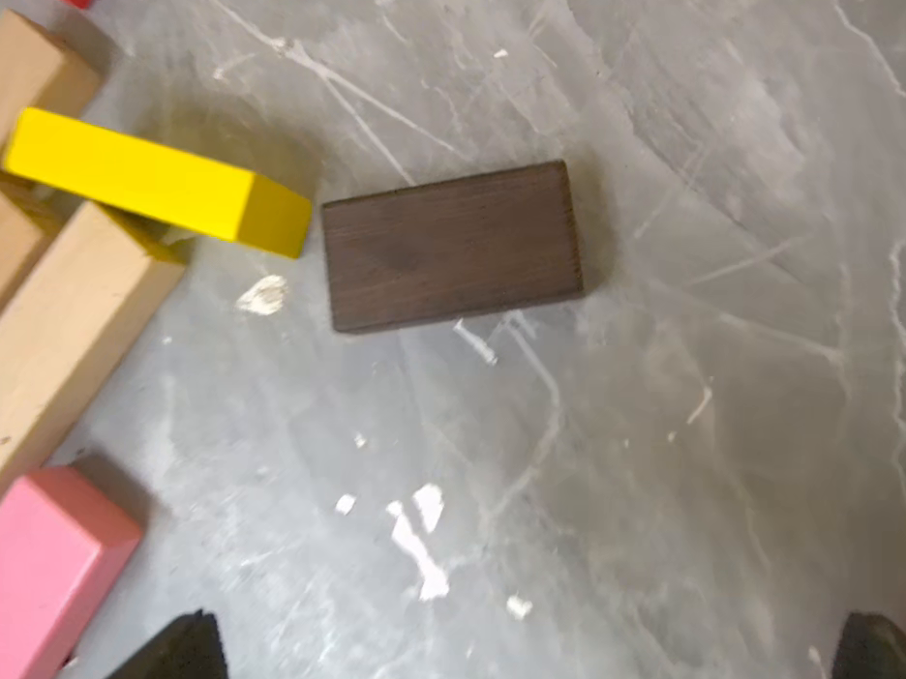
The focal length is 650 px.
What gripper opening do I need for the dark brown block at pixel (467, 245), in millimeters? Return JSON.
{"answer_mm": 30}

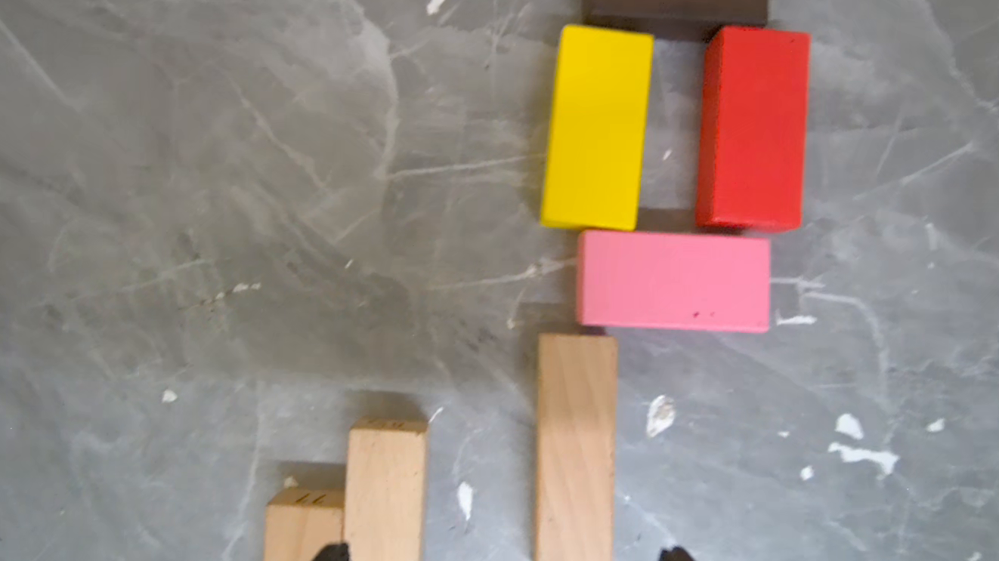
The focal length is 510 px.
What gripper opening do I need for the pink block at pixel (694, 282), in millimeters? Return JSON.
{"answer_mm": 28}

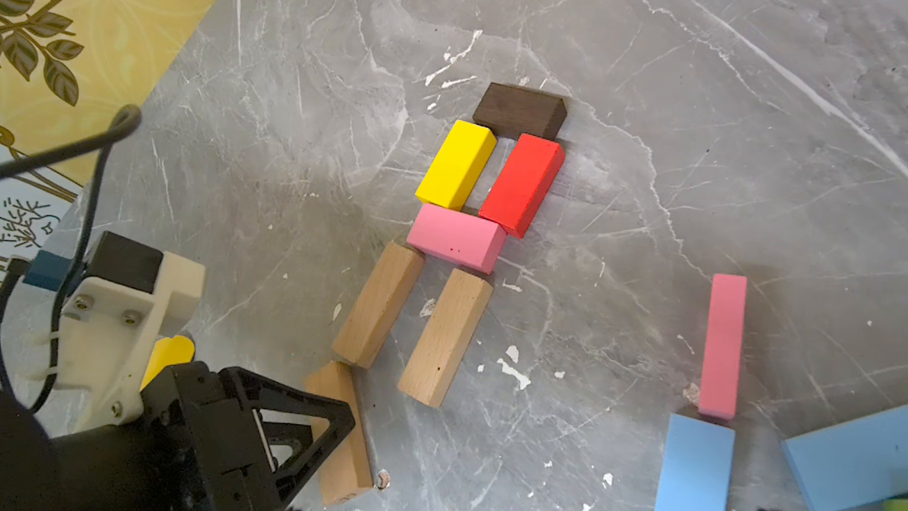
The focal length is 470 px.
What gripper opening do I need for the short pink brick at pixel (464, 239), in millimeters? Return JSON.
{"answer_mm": 30}

